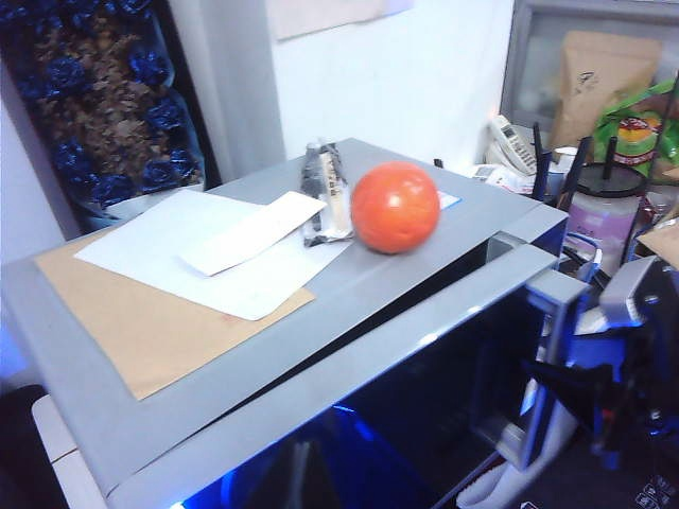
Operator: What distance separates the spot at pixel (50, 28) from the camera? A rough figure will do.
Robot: 57cm
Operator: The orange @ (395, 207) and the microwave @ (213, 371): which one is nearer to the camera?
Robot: the microwave
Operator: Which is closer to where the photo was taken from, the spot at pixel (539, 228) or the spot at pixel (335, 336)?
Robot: the spot at pixel (335, 336)
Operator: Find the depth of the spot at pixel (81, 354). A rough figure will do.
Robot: 34cm
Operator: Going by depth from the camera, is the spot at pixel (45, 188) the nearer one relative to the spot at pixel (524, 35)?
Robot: yes
